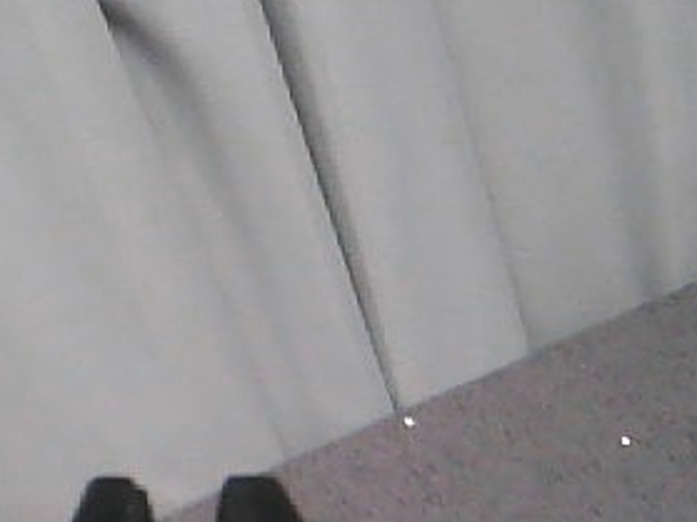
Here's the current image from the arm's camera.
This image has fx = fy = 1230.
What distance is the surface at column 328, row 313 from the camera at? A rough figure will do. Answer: Approximately 27in.
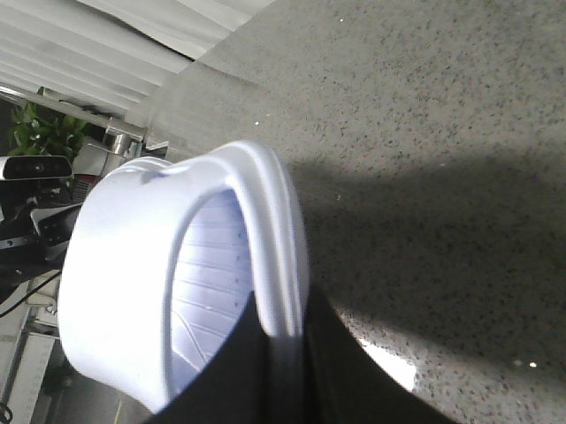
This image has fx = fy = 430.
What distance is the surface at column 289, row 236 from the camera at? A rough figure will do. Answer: Approximately 4in.
